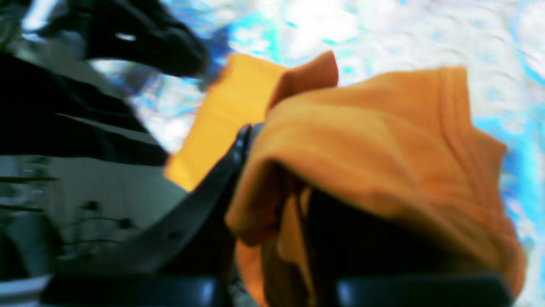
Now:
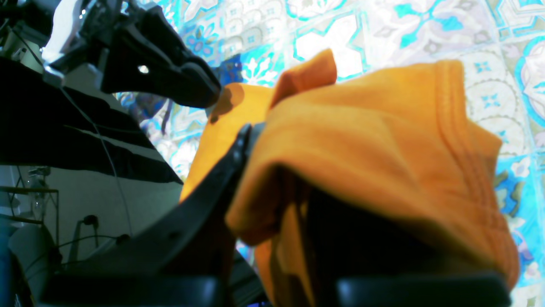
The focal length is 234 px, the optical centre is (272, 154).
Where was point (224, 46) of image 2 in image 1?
[213, 15]
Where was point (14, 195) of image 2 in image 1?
[15, 185]
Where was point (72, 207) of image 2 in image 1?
[72, 193]
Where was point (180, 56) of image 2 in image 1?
[164, 21]
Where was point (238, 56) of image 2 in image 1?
[229, 26]
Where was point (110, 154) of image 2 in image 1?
[106, 142]
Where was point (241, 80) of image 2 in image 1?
[231, 51]
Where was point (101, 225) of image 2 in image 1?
[103, 210]
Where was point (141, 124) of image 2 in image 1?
[131, 101]
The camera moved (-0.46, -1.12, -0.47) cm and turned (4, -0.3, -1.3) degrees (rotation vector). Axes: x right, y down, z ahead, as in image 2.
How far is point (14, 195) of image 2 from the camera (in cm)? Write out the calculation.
Match in image 1: (15, 185)
Lens distortion: too large to triangulate
Estimated depth: about 183.0 cm
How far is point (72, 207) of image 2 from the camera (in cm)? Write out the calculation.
Match in image 1: (72, 193)
Lens distortion: small
Corrected for the turn = (72, 193) rotated by (-4, 0.3, 1.3) degrees = (70, 205)
Shift in x = 70 - 72 = -2 px, too small to triangulate
Estimated depth: about 154.8 cm
